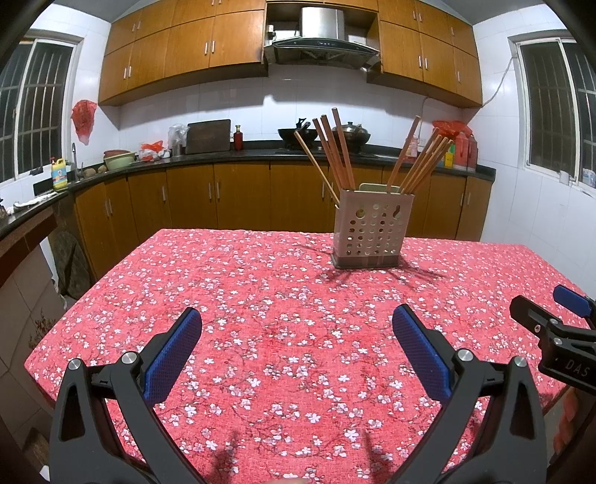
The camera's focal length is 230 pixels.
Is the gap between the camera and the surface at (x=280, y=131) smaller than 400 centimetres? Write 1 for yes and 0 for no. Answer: 1
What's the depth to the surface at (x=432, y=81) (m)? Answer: 1.32
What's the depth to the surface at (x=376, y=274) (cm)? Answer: 39
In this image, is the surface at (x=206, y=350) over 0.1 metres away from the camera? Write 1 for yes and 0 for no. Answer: 1
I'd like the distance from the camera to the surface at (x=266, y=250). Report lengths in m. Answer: 0.47
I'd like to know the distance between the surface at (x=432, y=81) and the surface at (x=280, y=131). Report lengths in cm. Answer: 138
